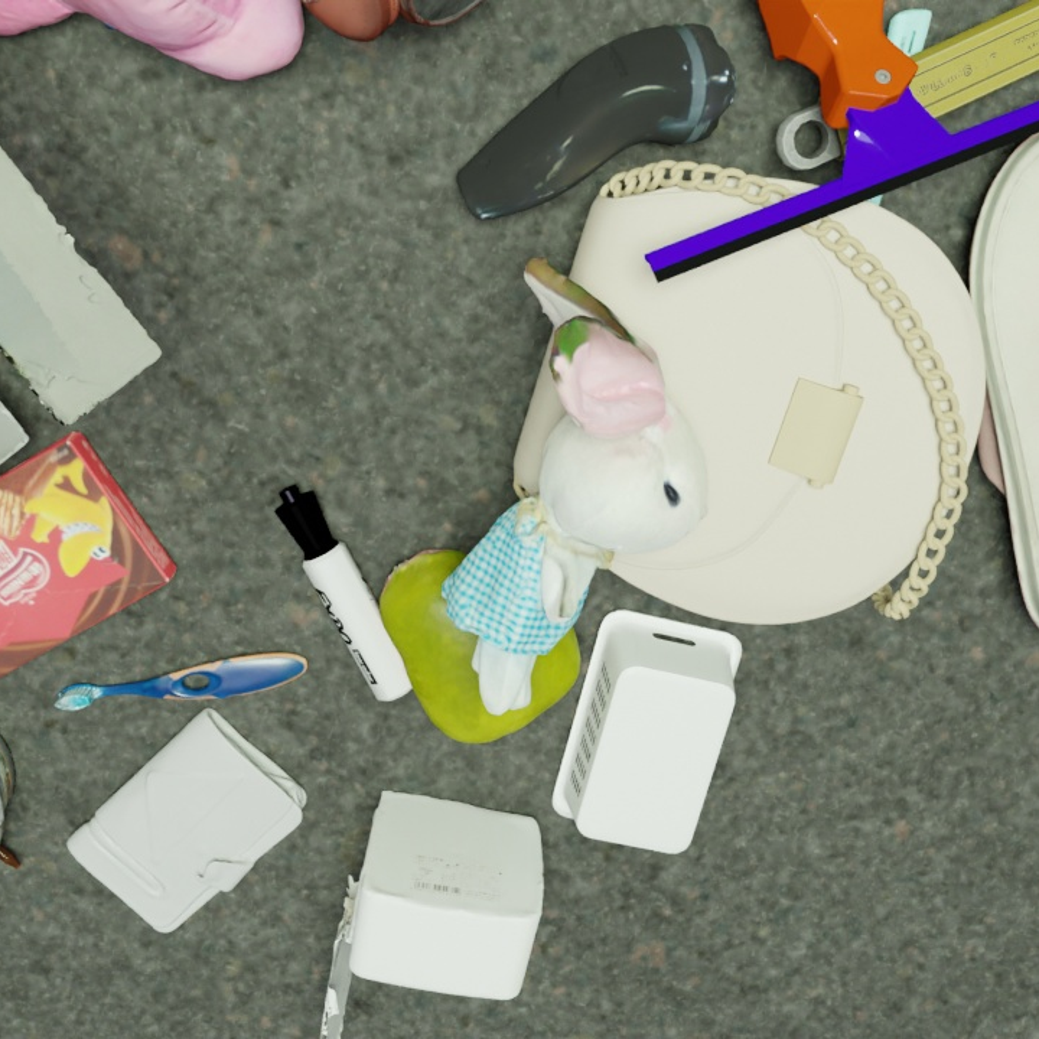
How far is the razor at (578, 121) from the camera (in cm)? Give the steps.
Edge pixels: (455, 179), (733, 67)
Physical span across the view ~ 14.3 cm
Span in pixels = sqrt((733 - 455)**2 + (179 - 67)**2) = 300 px
Focal length ~ 1320 px
Depth = focal length * physical span / span in pixels = 1320 * 14.3 / 300 = 62.9 cm
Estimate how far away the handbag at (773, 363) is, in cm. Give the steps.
Edge pixels: (776, 178), (776, 625)
Physical span across the view ~ 22.1 cm
Span in pixels = 625 - 178 = 447 px
Depth = focal length * physical span / span in pixels = 1320 * 22.1 / 447 = 65.3 cm
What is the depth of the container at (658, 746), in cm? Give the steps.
Edge pixels: (679, 622), (617, 844)
Physical span across the view ~ 12.6 cm
Span in pixels = sqrt((679 - 617)**2 + (844 - 622)**2) = 230 px
Depth = focal length * physical span / span in pixels = 1320 * 12.6 / 230 = 72.3 cm
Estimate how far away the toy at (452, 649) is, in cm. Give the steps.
Edge pixels: (390, 573), (564, 696)
Physical span across the view ~ 11.3 cm
Span in pixels = sqrt((564 - 390)**2 + (696 - 573)**2) = 213 px
Depth = focal length * physical span / span in pixels = 1320 * 11.3 / 213 = 70.0 cm
